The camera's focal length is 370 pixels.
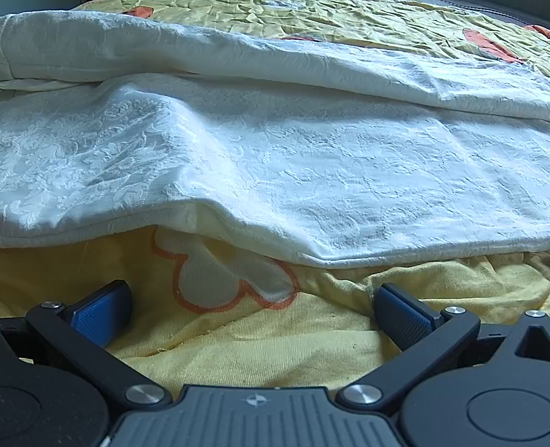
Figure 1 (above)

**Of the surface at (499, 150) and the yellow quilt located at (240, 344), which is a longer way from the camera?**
the surface at (499, 150)

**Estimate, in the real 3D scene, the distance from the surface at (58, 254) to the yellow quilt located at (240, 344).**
roughly 3.3in

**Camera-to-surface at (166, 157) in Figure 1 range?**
roughly 5.9in

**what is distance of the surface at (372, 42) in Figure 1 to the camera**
roughly 15.0in

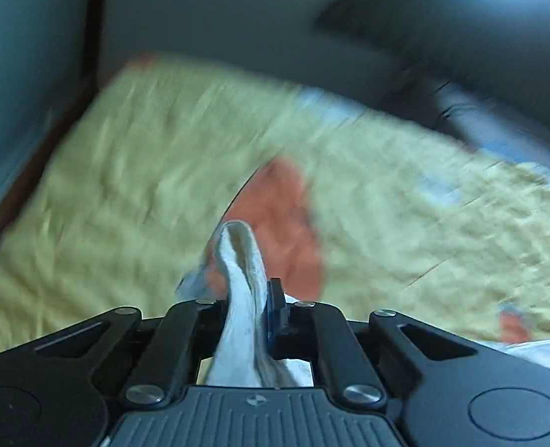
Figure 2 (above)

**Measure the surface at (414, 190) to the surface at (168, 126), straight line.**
roughly 11.8in

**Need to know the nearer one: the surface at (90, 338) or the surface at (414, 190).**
the surface at (90, 338)

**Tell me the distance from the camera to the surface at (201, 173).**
roughly 12.6in

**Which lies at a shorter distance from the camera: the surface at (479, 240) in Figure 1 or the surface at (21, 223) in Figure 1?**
the surface at (21, 223) in Figure 1

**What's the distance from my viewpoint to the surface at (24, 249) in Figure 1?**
roughly 5.3in

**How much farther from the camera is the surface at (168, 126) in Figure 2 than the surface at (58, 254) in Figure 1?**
8.8in

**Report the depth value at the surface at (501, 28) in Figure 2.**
roughly 43.4in

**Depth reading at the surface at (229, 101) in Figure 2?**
roughly 17.3in

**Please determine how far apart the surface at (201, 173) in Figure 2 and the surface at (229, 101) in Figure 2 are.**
roughly 6.3in

